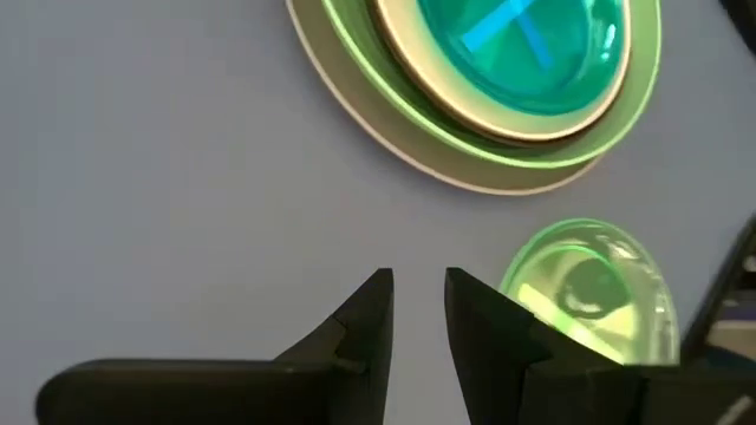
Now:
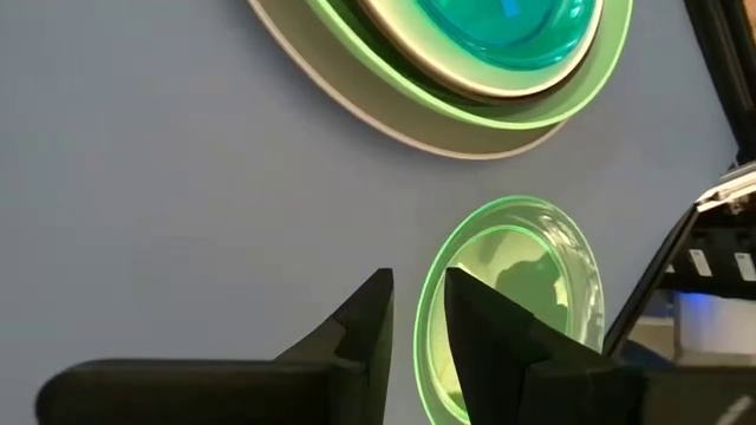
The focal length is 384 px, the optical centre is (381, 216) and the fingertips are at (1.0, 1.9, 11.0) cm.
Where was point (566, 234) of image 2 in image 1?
[624, 249]
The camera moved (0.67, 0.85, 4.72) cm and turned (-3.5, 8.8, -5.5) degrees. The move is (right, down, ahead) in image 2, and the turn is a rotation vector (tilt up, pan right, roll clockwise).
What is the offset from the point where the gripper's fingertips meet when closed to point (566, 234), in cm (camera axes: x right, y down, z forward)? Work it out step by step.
Same point in image 1: (624, 249)
Lens distortion: small
With the camera's turn undone = (624, 249) rotated by (3.5, -8.8, 5.5) degrees = (545, 242)
Parallax in x = 545 - 566 = -21 px
Pixels from centre = 545 - 381 = 164 px
Depth = (focal length * move right - pixels from centre * move ahead) / parallax = (384 * 0.67 - 164 * 4.72) / (-21) = (257.28 - 774.08) / (-21) = -516.8 / (-21) = 24.6 cm
Right of the camera = (x - centre x) * depth / focal length = (566 - 381) * 24.6 / 384 = 11.9 cm
Down from the camera = (y - centre y) * depth / focal length = (234 - 216) * 24.6 / 384 = 1.2 cm
Offset = (right, down, depth) - fingertips = (11.9, 1.2, 24.6) - (1.0, 1.9, 11.0) = (10.9, -0.7, 13.6) cm
Would the fingertips close on that exact spot? no
